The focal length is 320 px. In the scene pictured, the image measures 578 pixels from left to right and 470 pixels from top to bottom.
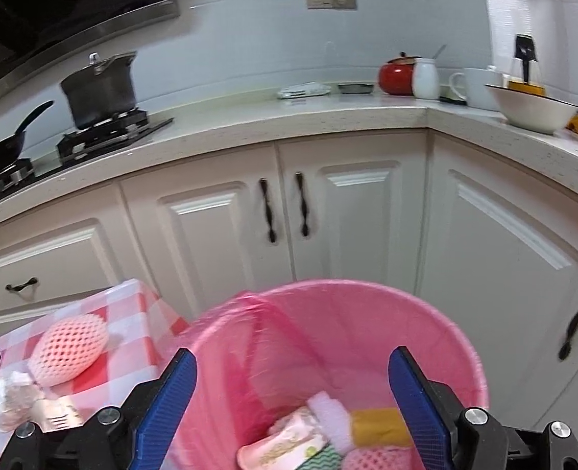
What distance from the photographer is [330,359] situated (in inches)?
13.45

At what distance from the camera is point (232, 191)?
1.858ft

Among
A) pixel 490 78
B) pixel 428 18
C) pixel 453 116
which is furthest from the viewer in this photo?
pixel 428 18

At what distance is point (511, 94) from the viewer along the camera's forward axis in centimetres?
30.4

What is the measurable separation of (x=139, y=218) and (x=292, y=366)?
1.335 ft

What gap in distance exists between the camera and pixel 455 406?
7.1 cm

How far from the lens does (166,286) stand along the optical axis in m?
0.634

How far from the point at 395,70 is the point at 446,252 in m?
0.553

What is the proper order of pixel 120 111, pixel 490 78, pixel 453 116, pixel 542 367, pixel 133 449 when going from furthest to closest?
pixel 120 111 → pixel 490 78 → pixel 453 116 → pixel 542 367 → pixel 133 449

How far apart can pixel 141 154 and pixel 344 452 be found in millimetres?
524

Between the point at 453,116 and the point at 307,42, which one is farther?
the point at 307,42

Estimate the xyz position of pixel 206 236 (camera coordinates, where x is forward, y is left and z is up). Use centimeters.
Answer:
(59.6, 15.9, -0.1)

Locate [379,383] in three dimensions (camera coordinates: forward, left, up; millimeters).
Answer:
(324, -106, -169)

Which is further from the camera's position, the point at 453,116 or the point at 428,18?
the point at 428,18

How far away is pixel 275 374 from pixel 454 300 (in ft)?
1.393

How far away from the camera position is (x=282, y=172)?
1.843 ft

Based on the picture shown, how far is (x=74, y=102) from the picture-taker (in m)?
0.625

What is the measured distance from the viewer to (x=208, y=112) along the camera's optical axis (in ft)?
2.987

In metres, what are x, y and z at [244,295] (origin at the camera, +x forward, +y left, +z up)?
(0.285, 0.041, -0.055)

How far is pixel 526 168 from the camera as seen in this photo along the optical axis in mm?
319

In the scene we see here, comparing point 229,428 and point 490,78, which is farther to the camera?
point 490,78

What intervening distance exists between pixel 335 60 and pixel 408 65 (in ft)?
1.020

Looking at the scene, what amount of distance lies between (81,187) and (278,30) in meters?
0.822
